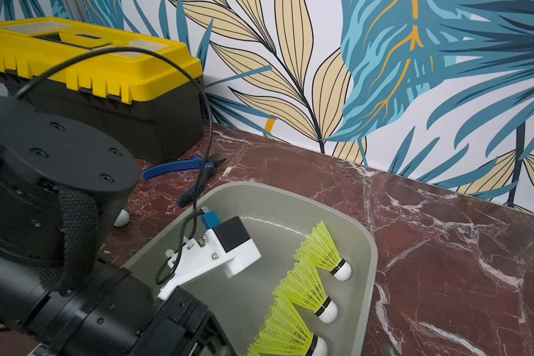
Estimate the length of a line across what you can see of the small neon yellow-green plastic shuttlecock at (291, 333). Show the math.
Physical size ≈ 7.6 cm
Edge pixels: (264, 320), (327, 350)
Size in pixels = √((327 - 264)² + (350 - 320)²) = 70 px
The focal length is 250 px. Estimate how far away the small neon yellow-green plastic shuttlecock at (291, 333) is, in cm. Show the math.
Distance = focal length · physical size / size in pixels = 250 · 7.6 / 70 = 27.1 cm
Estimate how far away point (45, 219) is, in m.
0.123
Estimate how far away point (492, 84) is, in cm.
45.9
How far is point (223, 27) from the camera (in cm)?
55.4
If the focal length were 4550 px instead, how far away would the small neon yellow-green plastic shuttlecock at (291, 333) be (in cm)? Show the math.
Distance = focal length · physical size / size in pixels = 4550 · 7.6 / 70 = 494.0 cm
